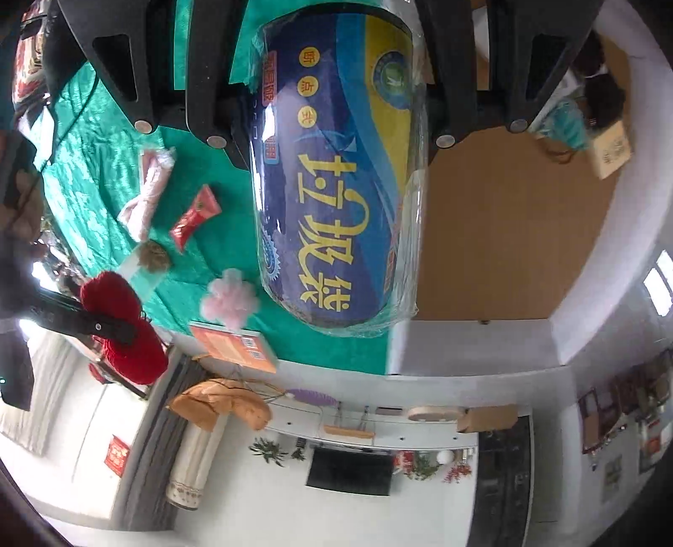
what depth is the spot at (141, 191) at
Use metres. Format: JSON {"estimate_m": 0.29}
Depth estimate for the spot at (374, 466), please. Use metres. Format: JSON {"estimate_m": 2.02}
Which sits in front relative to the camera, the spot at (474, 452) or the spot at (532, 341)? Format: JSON {"estimate": "spot at (532, 341)"}
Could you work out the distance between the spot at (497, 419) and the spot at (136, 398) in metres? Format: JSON {"estimate_m": 3.62}
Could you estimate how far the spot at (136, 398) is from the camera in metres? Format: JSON {"estimate_m": 1.72}
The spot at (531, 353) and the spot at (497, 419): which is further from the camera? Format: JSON {"estimate": "spot at (497, 419)"}
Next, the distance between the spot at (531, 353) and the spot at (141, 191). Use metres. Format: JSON {"estimate_m": 0.64}
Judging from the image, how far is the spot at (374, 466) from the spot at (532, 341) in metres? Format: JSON {"estimate_m": 2.66}
